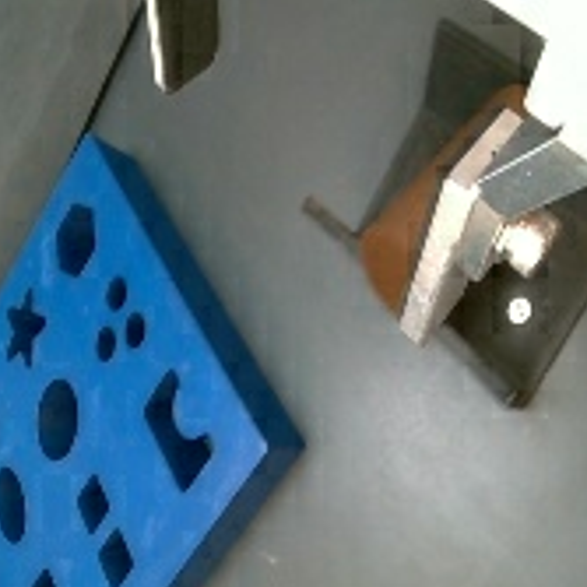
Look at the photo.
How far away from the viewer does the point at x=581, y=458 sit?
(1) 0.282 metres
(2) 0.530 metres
1
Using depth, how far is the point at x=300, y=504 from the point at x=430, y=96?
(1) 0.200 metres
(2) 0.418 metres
1
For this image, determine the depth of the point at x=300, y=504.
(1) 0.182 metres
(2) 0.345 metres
2
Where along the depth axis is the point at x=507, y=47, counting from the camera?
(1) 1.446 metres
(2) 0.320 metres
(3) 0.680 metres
2
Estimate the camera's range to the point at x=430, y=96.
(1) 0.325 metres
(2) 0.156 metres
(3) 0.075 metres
1
